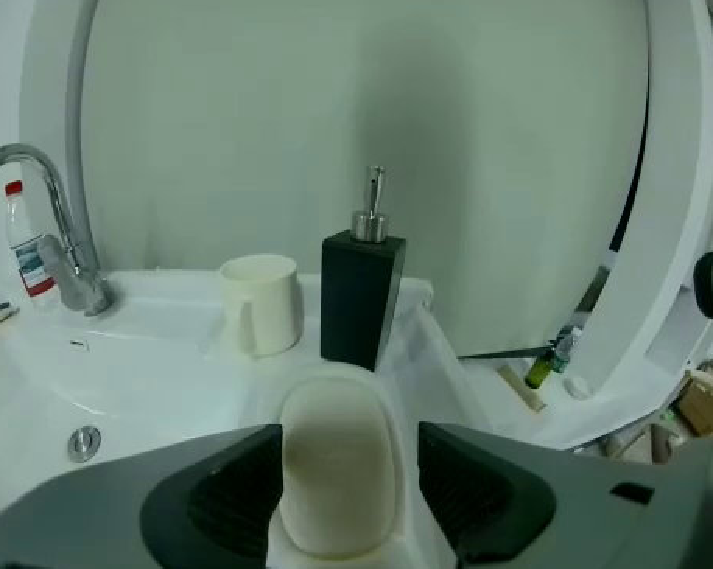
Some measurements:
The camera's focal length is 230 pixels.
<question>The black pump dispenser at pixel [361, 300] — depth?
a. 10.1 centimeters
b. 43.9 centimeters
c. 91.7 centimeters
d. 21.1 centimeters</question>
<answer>d.</answer>
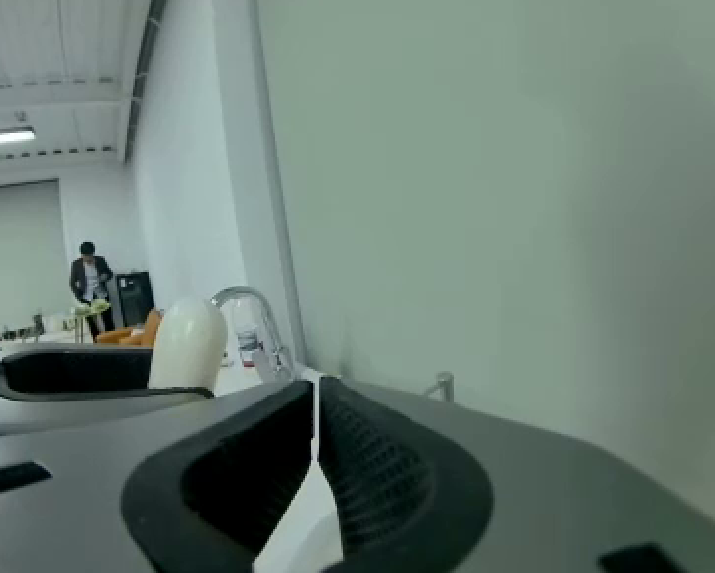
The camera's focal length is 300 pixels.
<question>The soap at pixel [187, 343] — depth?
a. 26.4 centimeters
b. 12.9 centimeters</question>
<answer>b.</answer>
